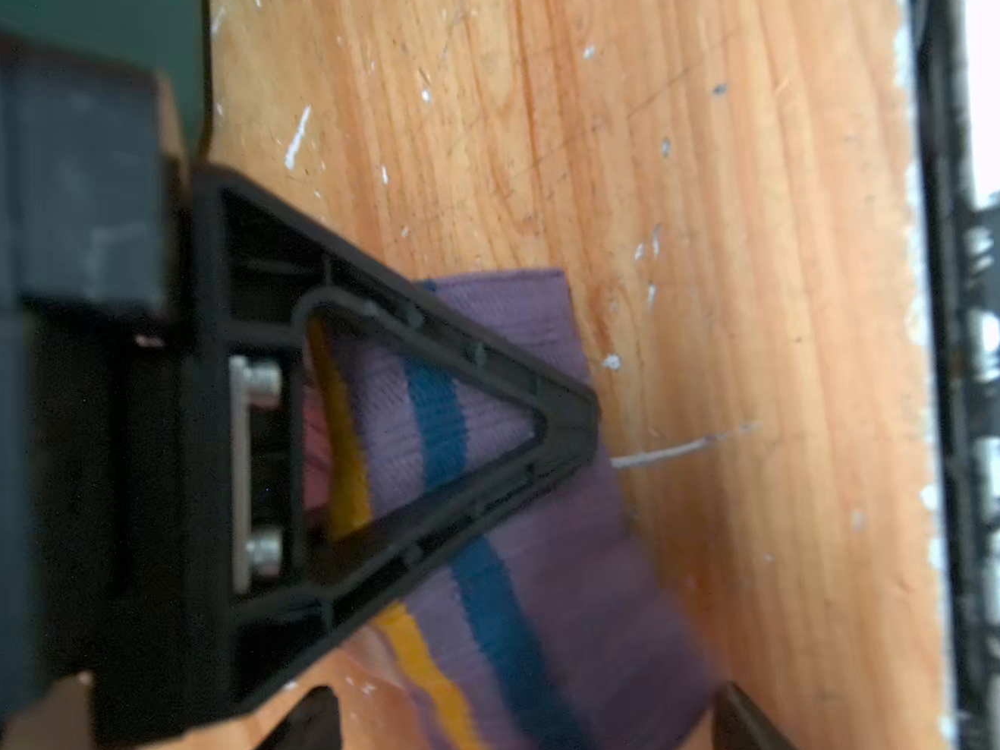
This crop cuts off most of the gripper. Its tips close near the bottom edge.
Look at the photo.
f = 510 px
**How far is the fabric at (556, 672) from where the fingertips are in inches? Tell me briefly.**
Estimated at 0.4 inches.

